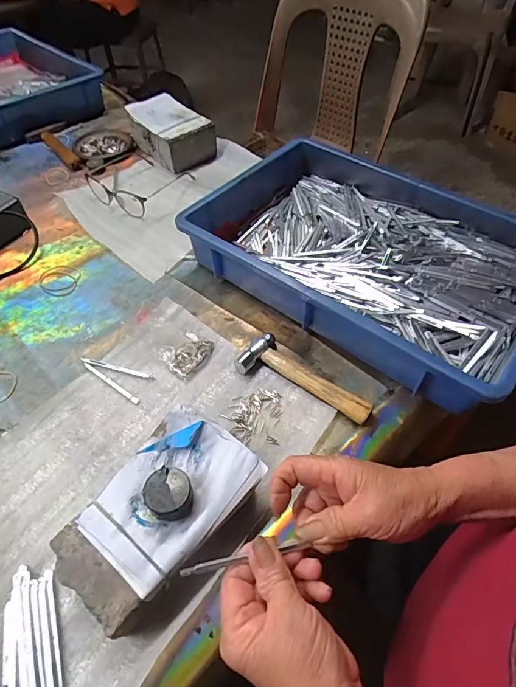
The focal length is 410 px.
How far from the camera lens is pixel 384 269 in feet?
1.715

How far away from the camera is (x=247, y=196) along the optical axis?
1.976 ft

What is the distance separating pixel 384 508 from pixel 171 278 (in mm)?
409

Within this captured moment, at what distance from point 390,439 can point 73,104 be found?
0.836m

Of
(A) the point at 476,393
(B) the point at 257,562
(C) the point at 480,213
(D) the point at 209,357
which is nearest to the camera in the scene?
(B) the point at 257,562

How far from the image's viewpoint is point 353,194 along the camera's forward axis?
622mm

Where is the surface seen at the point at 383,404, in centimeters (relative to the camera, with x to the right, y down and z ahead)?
(13.7, 6.7, 44.9)

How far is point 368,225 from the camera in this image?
0.576 m

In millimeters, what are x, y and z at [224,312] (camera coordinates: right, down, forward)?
(-43, -41, 531)

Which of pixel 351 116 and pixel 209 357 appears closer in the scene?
pixel 209 357

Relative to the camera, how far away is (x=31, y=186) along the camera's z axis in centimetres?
69.3

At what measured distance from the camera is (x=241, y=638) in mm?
247

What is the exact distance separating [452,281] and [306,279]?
0.173m

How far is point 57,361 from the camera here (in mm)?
484

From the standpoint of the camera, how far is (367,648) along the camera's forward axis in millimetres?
412

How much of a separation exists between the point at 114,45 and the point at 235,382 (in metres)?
1.950

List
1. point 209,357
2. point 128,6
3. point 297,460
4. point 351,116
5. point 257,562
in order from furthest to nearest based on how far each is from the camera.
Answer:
point 128,6 > point 351,116 > point 209,357 > point 297,460 > point 257,562

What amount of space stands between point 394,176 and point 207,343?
1.188 feet

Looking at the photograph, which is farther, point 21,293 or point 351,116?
point 351,116

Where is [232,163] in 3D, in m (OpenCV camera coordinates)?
(-0.045, -0.321, 0.728)

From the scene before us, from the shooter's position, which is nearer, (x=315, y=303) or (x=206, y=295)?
(x=315, y=303)

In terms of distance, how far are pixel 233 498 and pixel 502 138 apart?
1.809 metres

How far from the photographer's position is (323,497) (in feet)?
0.998
